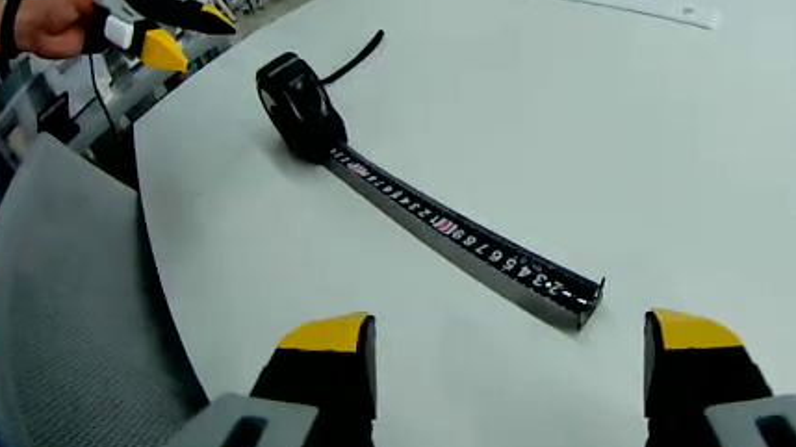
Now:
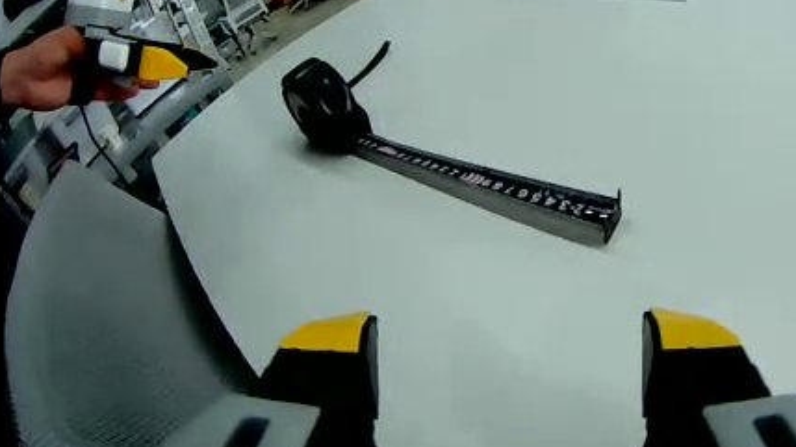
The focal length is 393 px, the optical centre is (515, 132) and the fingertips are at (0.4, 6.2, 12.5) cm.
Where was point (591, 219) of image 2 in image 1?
[567, 304]
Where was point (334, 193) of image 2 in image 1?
[300, 205]
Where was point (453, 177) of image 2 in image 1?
[423, 218]
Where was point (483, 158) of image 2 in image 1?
[460, 199]
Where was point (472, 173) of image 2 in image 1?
[444, 218]
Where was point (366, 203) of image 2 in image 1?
[331, 223]
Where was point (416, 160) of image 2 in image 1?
[387, 188]
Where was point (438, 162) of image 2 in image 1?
[410, 196]
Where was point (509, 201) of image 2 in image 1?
[479, 262]
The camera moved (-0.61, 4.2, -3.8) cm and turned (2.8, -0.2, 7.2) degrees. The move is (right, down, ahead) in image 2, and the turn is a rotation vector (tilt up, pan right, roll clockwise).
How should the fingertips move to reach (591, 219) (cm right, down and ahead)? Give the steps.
Same point in image 1: (567, 304)
Lens distortion: too large to triangulate
Depth ~ 21.6 cm
Right of the camera ~ 4.3 cm
Down from the camera ~ 4.9 cm
Offset = (right, down, depth) - fingertips = (4.3, 4.9, 21.6) - (0.4, 6.2, 12.5) = (3.9, -1.3, 9.1) cm
Between the fingers? no
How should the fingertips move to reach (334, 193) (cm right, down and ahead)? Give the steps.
Same point in image 1: (300, 205)
Lens distortion: too large to triangulate
Depth ~ 30.8 cm
Right of the camera ~ -15.4 cm
Down from the camera ~ 5.2 cm
Offset = (right, down, depth) - fingertips = (-15.4, 5.2, 30.8) - (0.4, 6.2, 12.5) = (-15.8, -1.0, 18.3) cm
Between the fingers? no
